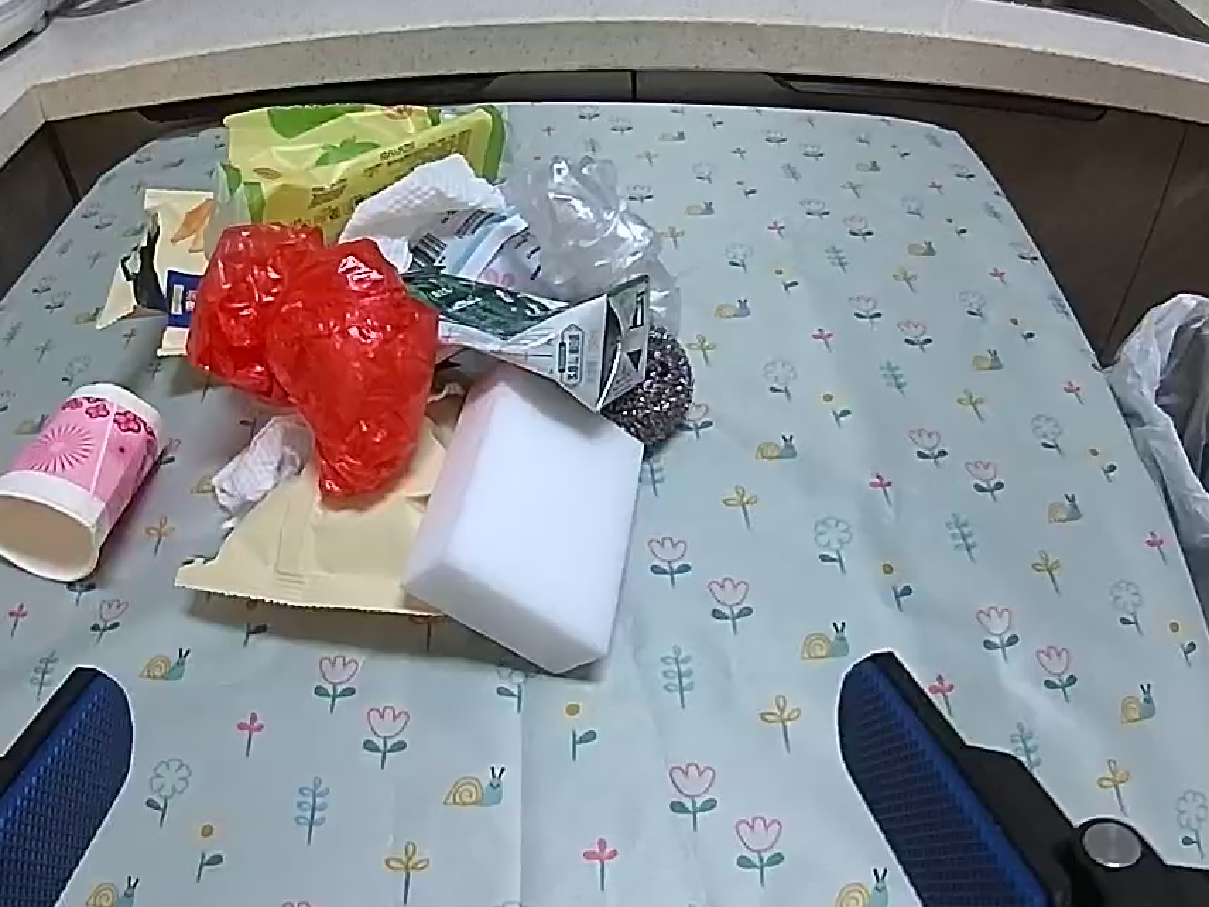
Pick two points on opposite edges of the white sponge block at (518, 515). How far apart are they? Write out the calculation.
Real size ≈ 7.4 cm
Edges: (436, 485), (624, 555)
Size in the image = √((624 - 436)² + (555 - 485)²) = 201 px
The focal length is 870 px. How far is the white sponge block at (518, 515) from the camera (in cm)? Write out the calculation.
Depth = focal length · real size / size in the image = 870 · 7.4 / 201 = 32.0 cm
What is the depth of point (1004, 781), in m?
0.076
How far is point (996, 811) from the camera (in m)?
0.072
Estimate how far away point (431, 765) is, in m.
0.287
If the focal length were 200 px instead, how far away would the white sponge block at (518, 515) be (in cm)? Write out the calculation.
Depth = focal length · real size / size in the image = 200 · 7.4 / 201 = 7.4 cm
